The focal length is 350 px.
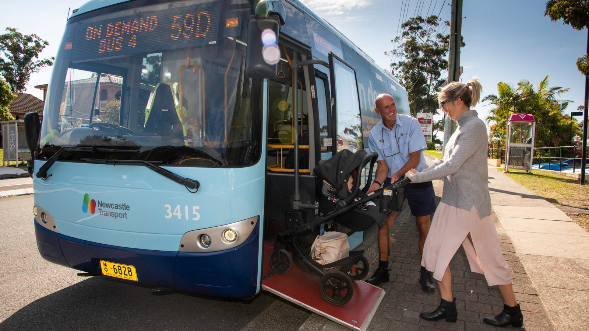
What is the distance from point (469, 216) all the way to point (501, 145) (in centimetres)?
3075

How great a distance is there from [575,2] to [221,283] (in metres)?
10.8

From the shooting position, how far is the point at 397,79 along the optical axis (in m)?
11.4

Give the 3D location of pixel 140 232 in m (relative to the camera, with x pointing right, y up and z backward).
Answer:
(-1.27, -0.55, -2.85)

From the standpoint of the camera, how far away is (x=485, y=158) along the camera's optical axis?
9.98ft

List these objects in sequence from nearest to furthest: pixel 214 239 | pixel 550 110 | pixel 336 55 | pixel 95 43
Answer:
pixel 214 239 → pixel 95 43 → pixel 336 55 → pixel 550 110

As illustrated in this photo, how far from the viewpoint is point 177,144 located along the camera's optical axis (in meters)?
2.86

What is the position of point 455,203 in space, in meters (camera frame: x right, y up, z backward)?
(1.41, -0.33, -3.02)

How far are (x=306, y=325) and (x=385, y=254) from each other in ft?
4.63

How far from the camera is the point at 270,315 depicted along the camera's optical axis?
11.0ft

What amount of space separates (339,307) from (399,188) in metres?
1.27

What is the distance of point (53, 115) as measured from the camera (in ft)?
11.0

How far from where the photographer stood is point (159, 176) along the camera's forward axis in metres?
2.78

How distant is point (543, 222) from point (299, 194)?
18.5ft

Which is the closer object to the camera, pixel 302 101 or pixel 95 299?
pixel 95 299

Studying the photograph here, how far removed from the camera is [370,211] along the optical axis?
3.50 m

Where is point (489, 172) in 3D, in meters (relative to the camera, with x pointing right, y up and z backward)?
(9.92, -0.35, -17.61)

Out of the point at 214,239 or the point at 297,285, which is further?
the point at 297,285

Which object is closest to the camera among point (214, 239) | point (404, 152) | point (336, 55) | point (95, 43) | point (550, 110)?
point (214, 239)

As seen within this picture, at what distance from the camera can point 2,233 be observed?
578 centimetres

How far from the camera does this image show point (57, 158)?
3107 millimetres

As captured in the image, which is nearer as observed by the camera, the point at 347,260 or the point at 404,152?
the point at 347,260

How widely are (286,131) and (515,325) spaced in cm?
309
